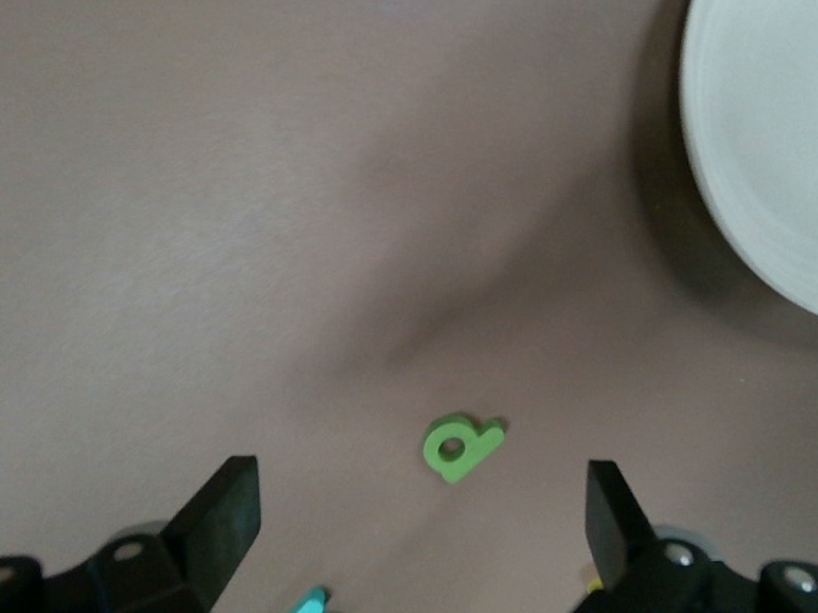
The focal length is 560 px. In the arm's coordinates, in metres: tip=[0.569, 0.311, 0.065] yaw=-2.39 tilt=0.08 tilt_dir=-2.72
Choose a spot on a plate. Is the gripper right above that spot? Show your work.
Plate: pixel (801, 87)
Where the gripper would land: (424, 386)
Offset right in the picture: about 0.154 m
Offset up in the picture: about 0.123 m
Picture right, in the arm's axes = (cos(yaw), sin(yaw)) = (cos(-2.39), sin(-2.39)) = (-0.731, -0.683)
Picture up, in the arm's axes = (-sin(yaw), cos(yaw)) = (0.683, -0.731)
Move = offset right * picture right + offset up * picture up = 0.154 * (-0.731, -0.683) + 0.123 * (0.683, -0.731) = (-0.029, -0.195) m
New position = tip + move = (0.569, 0.311) + (-0.029, -0.195) = (0.540, 0.116) m
Length of the move = sqrt((-0.029)^2 + (-0.195)^2) = 0.197 m
Lined up (within 0.02 m)? 0.197 >= 0.02, so no
